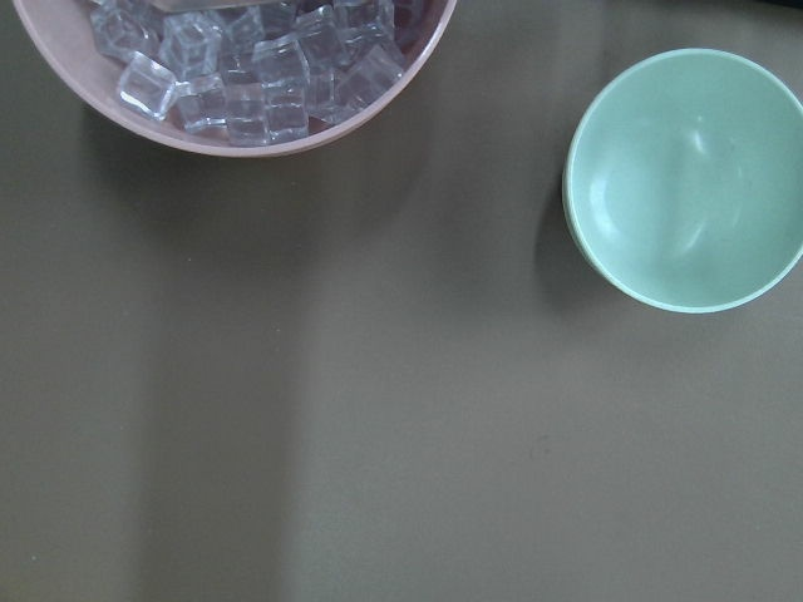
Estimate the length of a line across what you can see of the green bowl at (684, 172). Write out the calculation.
Physical size ≈ 13.4 cm
Edge pixels: (683, 50), (683, 311)
Size in pixels = 311 − 50 = 261 px
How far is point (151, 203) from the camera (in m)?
0.34
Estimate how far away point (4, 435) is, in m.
0.34
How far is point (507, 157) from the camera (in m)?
0.35
